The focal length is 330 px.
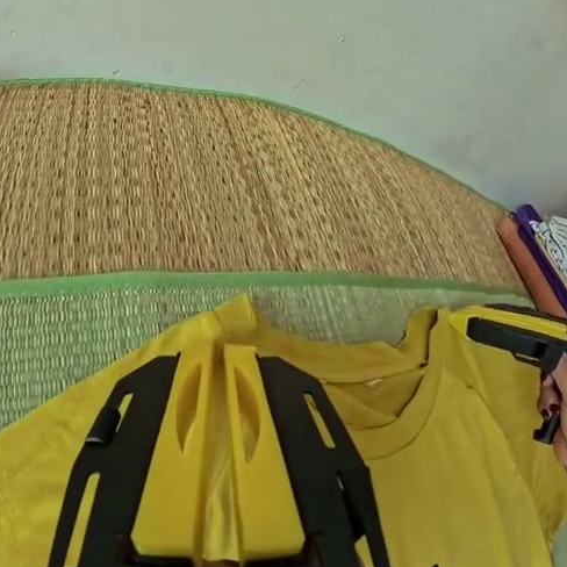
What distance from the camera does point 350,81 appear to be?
659mm

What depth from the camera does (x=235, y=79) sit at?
587 mm

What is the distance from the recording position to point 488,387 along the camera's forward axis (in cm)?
56.7

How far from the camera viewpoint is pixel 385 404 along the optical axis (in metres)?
0.410

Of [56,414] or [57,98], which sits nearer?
[56,414]

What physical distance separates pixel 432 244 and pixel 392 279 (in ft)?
0.711

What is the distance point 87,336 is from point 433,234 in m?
0.713

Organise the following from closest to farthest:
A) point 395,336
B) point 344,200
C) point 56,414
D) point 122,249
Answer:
1. point 56,414
2. point 122,249
3. point 395,336
4. point 344,200

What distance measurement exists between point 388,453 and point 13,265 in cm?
51.5

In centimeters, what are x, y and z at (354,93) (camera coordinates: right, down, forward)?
(17.2, -43.1, 69.0)

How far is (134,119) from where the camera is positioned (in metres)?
0.471

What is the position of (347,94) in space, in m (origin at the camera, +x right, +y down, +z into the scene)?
(0.157, -0.427, 0.691)

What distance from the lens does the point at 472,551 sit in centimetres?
39.0

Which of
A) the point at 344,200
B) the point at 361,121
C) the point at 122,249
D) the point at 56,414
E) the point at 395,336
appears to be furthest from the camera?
the point at 361,121

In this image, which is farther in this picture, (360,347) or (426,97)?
(426,97)

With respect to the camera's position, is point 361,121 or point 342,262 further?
point 361,121

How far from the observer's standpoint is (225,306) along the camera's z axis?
36.8cm

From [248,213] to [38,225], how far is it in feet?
0.913

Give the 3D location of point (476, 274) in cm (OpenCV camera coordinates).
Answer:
(48.0, -4.2, 75.8)

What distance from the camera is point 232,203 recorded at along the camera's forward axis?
466 millimetres

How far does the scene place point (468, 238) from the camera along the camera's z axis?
0.835 metres

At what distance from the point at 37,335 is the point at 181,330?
15.2 cm

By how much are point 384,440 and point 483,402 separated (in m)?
0.296
